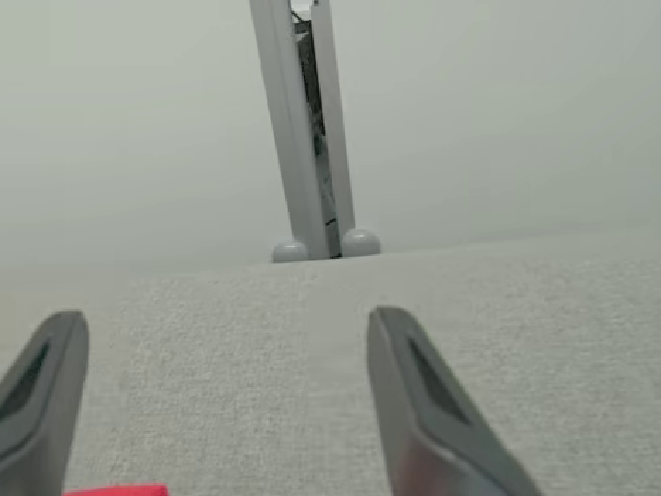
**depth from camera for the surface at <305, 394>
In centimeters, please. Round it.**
approx. 31 cm

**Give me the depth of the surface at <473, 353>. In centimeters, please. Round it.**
approx. 33 cm

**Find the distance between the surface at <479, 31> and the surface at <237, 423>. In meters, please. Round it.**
approx. 0.47 m

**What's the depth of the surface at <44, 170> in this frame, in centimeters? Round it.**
approx. 72 cm

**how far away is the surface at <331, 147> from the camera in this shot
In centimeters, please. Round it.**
approx. 71 cm

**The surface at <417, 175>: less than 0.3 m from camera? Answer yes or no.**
no

